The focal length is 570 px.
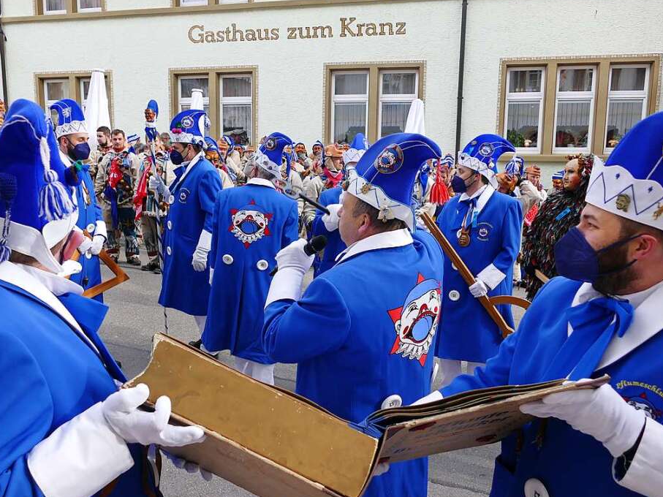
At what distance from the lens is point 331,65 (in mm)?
14240

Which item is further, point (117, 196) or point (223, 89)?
point (223, 89)

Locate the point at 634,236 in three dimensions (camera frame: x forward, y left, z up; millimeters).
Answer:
(1484, -782, 31)

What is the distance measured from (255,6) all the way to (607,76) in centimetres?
860

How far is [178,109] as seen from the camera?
15483 mm

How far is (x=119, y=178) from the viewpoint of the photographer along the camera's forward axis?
416 inches

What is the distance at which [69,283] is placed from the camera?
1506mm

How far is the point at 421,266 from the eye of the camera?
88.0 inches

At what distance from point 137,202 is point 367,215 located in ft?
28.5

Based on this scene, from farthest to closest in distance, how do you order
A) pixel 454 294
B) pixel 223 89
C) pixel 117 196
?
pixel 223 89
pixel 117 196
pixel 454 294

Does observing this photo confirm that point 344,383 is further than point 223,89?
No

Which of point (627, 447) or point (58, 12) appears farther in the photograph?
point (58, 12)

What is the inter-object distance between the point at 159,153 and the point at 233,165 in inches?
135

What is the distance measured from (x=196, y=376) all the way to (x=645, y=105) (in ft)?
47.4

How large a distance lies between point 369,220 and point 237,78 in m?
14.0

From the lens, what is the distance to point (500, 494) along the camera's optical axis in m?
1.72

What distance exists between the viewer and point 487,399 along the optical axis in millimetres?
1293

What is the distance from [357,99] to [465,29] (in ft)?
9.96

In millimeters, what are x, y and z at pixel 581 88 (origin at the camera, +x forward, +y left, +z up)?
(13471, -5872, 3771)

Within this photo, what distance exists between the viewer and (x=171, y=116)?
1540cm

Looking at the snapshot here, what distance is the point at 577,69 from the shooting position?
1335 cm

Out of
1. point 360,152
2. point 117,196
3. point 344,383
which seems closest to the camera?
point 344,383

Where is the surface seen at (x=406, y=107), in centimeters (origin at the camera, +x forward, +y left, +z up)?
(1432, -189, 354)
